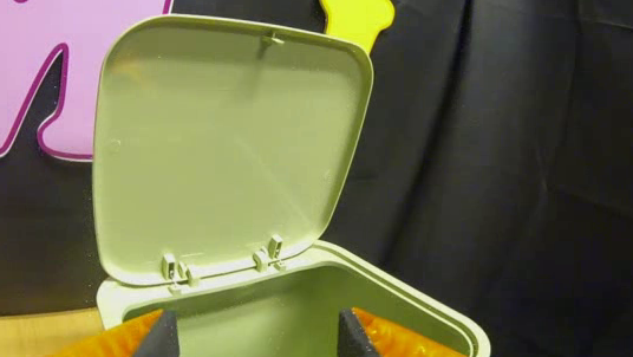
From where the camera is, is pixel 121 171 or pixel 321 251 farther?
pixel 321 251

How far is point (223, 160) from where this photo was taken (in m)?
0.22

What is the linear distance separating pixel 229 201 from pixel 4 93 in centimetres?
23.7

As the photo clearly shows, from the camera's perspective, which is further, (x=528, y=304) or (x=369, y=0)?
(x=528, y=304)

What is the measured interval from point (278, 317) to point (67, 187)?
26.1 centimetres

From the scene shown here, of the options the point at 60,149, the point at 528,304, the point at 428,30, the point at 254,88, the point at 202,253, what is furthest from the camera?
the point at 528,304

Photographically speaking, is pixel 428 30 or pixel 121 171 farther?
pixel 428 30

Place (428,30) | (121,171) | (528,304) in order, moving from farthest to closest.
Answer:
(528,304)
(428,30)
(121,171)

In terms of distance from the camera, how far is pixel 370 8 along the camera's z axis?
1.648ft

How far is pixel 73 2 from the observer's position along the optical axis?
249mm

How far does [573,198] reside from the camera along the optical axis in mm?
682

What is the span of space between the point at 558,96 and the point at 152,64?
2.634 feet

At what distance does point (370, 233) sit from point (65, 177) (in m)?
0.59

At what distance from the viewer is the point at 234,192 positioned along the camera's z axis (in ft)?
0.77

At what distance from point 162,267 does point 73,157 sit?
0.19 metres

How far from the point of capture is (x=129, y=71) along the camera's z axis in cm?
15.6

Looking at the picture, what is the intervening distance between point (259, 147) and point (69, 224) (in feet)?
0.92

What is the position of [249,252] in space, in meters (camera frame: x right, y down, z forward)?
(-0.048, 0.062, 0.270)

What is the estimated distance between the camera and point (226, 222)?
0.795 ft

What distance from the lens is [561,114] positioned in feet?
2.23

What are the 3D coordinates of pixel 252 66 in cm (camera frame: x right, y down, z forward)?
(-3.4, -6.9, 19.7)

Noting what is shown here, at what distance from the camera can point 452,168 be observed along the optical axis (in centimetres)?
81.9

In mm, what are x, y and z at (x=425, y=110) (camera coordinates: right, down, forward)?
(219, -147, 716)
